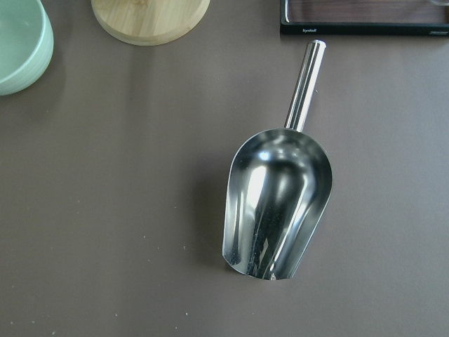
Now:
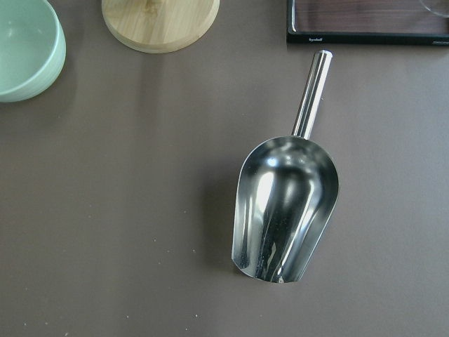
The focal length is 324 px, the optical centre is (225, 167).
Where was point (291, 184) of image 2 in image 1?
[284, 179]
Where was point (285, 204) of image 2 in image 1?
[278, 199]
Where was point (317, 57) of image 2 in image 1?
[310, 47]
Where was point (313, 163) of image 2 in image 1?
[307, 157]
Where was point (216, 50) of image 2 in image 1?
[207, 42]
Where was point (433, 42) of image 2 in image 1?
[431, 32]
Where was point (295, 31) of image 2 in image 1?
[288, 22]
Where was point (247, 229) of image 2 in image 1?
[238, 224]
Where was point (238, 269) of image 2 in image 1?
[229, 266]
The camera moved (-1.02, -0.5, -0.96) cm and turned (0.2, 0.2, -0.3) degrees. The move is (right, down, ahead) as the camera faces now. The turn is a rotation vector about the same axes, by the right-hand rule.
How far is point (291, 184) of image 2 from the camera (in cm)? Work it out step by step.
Match in image 1: (284, 179)
Lens distortion: small
Corrected for the turn = (284, 179) rotated by (-0.2, -0.2, 0.3) degrees = (283, 180)
Disparity in x = 283 − 291 = -8 px, too small to triangulate
Depth by eye ≈ 33.1 cm
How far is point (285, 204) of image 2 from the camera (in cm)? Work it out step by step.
Match in image 1: (278, 199)
Lens distortion: small
Corrected for the turn = (278, 199) rotated by (-0.2, -0.2, 0.3) degrees = (277, 200)
Disparity in x = 277 − 285 = -8 px, too small to triangulate
Depth by eye ≈ 32.8 cm
